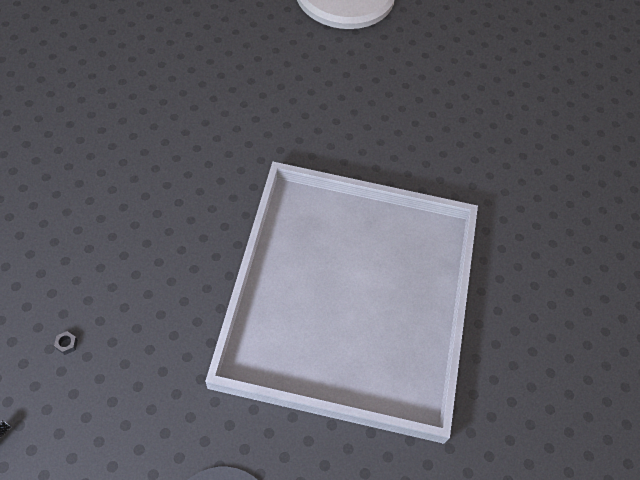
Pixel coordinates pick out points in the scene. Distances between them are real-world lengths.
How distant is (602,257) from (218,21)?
19.04 inches

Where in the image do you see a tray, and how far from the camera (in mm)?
[350,303], 624 mm

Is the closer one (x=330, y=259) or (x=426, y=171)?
(x=330, y=259)

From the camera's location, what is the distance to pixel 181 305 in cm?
61.6

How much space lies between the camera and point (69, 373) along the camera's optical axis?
58.0 cm

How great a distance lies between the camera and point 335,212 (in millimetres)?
669

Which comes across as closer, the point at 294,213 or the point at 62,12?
the point at 294,213

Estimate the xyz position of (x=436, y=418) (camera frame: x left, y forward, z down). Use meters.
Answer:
(-0.097, 0.578, 0.149)

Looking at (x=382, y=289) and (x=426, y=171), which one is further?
(x=426, y=171)

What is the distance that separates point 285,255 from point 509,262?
0.213 m

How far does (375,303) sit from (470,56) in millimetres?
331

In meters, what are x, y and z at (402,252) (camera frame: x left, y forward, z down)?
(-0.078, 0.652, 0.012)

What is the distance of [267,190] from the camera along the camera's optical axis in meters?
0.654

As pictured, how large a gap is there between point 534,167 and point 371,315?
24.5 centimetres

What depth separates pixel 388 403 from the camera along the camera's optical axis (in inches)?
22.91

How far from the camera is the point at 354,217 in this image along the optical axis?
0.667m

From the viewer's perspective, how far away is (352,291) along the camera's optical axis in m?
0.630

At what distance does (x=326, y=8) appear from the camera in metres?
0.780
